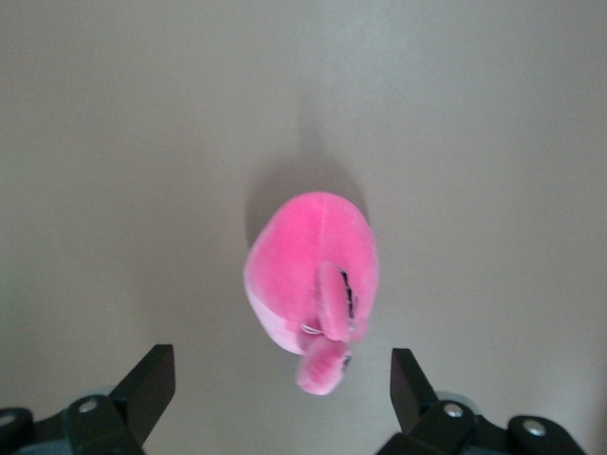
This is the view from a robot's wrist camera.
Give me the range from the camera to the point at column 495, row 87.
Around 0.411 m.
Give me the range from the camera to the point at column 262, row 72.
Around 0.429 m.
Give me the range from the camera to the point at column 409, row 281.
Around 0.475 m.
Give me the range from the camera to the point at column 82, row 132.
Around 0.466 m.
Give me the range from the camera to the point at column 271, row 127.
Around 0.443 m.
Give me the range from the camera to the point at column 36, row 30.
Around 0.439 m.
